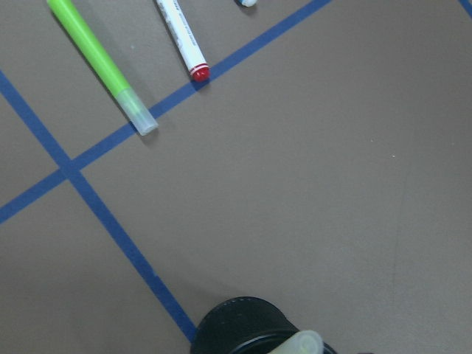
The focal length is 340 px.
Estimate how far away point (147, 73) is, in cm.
27.9
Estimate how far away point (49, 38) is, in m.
0.27
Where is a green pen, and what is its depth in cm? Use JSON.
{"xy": [91, 47], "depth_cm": 26.2}
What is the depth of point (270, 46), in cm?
29.9
